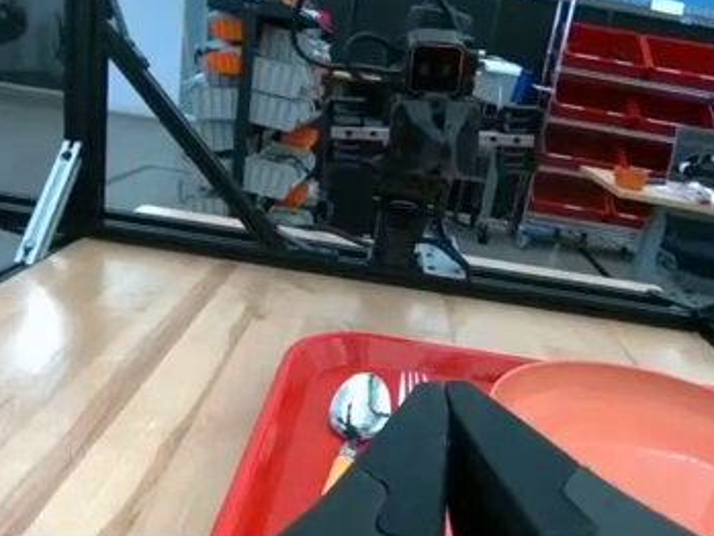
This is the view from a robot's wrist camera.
closest between pixel 563,52 and pixel 193,29: pixel 563,52
distance from pixel 193,29 to pixel 144,146: 1.10 metres
which farther pixel 588,485 vs pixel 144,146: pixel 144,146
depth reading for pixel 129,479: 0.36 metres
pixel 655,197 depth: 2.30 metres
pixel 563,52 → pixel 359,109 length: 3.77 metres
pixel 359,109 depth: 0.56 metres
3D distance between pixel 588,485 and pixel 129,479: 0.34 metres
